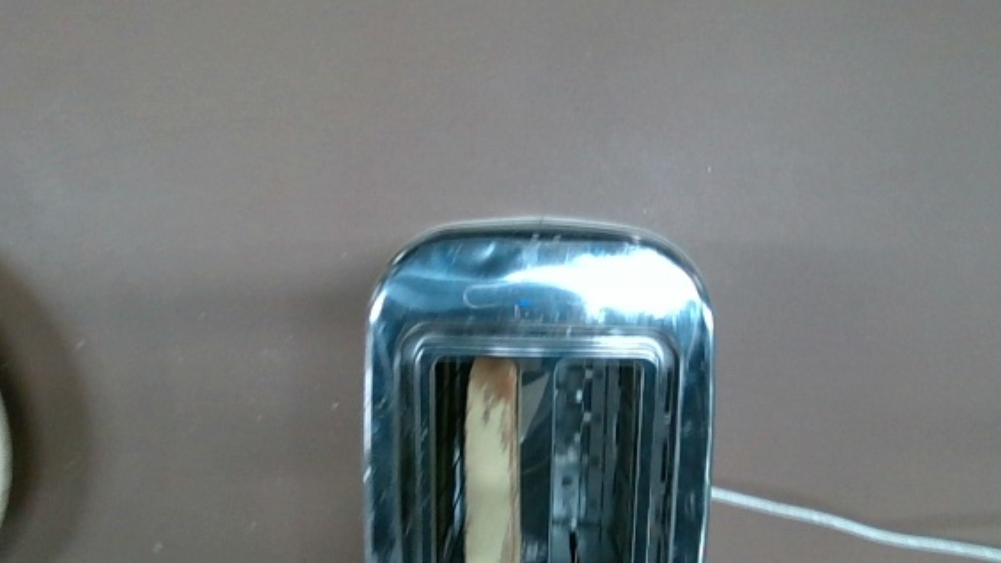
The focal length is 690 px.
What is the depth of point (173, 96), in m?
0.447
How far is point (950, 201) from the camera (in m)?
0.450
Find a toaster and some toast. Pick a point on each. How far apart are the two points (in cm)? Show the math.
Toaster: at (540, 480), depth ≈ 30.5 cm
Toast: at (492, 491), depth ≈ 28.5 cm
Gap across the image ≈ 2.0 cm
Depth gap = 30.5 - 28.5 = 2.0 cm
Total distance = √(gap across the image² + depth gap²) = √(2.0² + 2.0²) = 2.8 cm
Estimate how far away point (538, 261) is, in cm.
28.3
